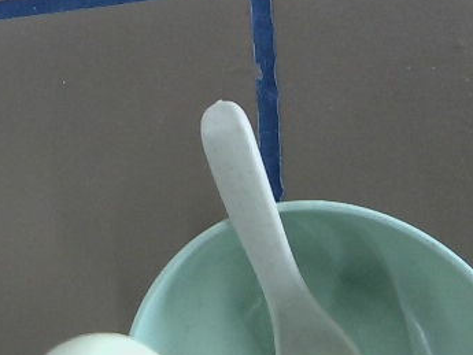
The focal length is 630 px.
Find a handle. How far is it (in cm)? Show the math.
Position in the image: (258, 195)
Opposite edges: (216, 103), (279, 295)
Apparent size = sqrt((279 - 216)**2 + (295 - 103)**2) = 202 px
Real size ~ 8.4 cm
Distance from the camera = focal length * real size / apparent size = 630 * 8.4 / 202 = 26.2 cm
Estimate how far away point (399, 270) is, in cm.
22.5
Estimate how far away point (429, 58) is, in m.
0.26
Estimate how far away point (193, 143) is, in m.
0.29
